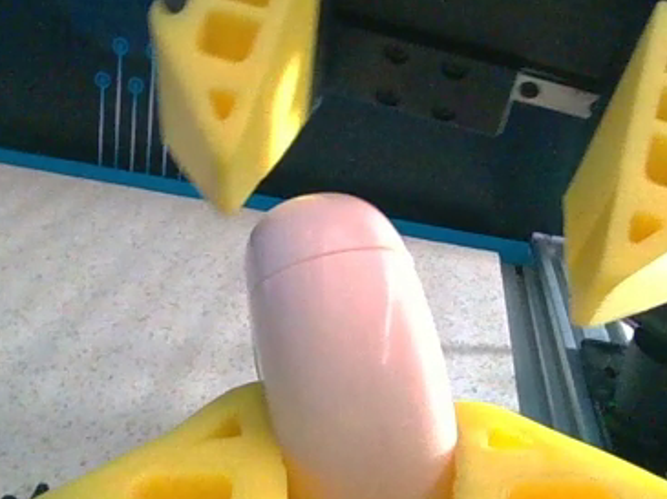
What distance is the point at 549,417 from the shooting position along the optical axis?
1.591 feet

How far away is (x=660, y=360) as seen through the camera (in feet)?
1.356

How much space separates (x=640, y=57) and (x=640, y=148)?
23 millimetres

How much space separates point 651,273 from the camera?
11.9 centimetres

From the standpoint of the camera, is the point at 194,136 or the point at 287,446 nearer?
the point at 287,446

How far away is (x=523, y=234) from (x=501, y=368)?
0.872 feet

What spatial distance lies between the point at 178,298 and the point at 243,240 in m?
0.120

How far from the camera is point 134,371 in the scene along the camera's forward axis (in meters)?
0.456

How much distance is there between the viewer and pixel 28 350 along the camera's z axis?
0.462 m

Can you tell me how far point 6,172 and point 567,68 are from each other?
669 mm

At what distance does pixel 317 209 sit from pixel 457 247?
2.007ft

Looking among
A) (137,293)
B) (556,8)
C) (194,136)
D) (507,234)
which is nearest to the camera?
(194,136)

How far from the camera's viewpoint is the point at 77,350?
468 mm

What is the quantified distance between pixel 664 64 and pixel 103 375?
395 mm

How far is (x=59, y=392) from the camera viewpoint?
16.92 inches

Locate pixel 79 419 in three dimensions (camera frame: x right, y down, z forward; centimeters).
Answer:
(-14.1, 9.3, 41.1)

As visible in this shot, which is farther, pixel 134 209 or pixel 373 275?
pixel 134 209

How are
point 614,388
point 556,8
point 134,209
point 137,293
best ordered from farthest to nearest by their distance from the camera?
point 134,209, point 137,293, point 614,388, point 556,8

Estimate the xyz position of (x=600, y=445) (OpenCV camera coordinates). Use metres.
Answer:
(0.165, 0.120, 0.444)

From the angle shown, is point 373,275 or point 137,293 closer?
point 373,275

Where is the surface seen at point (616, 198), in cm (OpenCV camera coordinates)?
(4.9, -0.9, 12.0)

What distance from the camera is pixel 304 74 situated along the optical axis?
16.4cm

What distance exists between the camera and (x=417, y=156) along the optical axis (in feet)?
2.377
